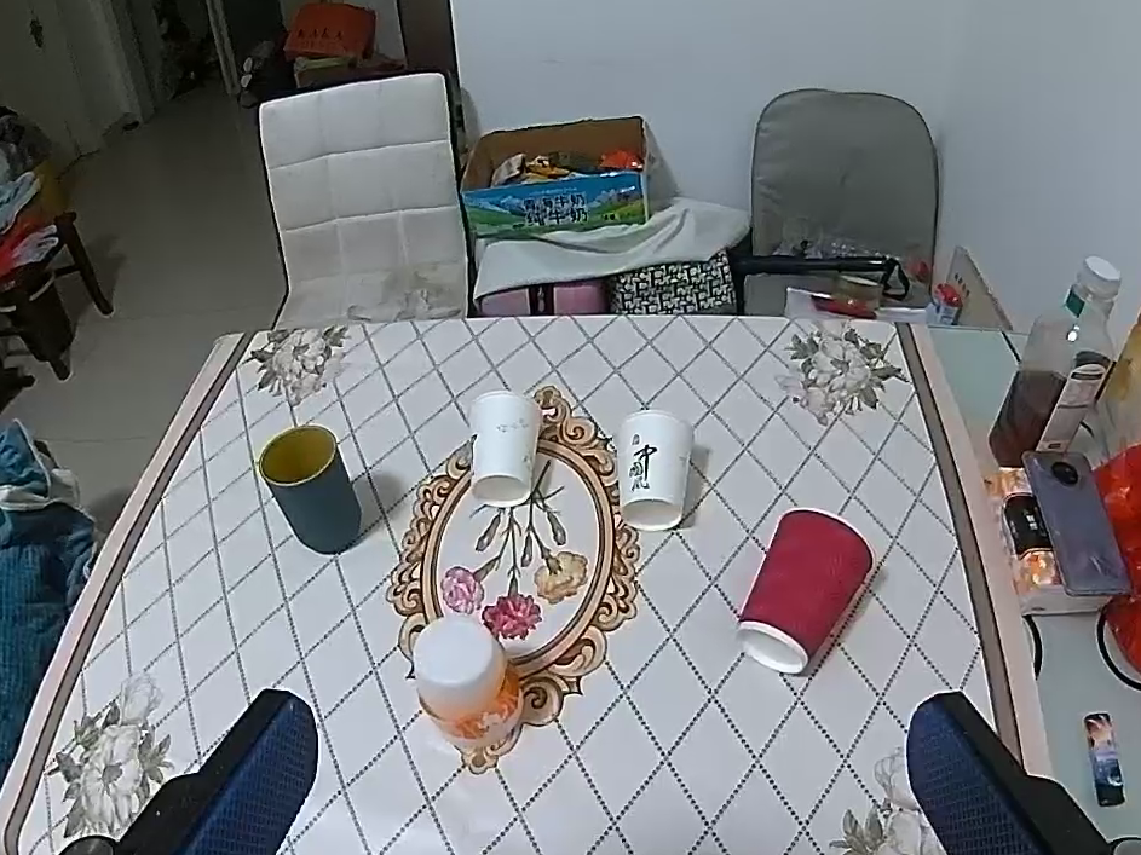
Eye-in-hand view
1. how long is the red cup at [812, 575] actually, not in the image
I'd put the red cup at [812, 575] at 12.6 cm.
2. Let me check the distance from the plain white paper cup at [658, 444] to the red cup at [812, 575].
About 18.3 cm, straight-line.
3. how far the cardboard box at [585, 198] from the dark green cup at [301, 466]
Roughly 86.3 cm.
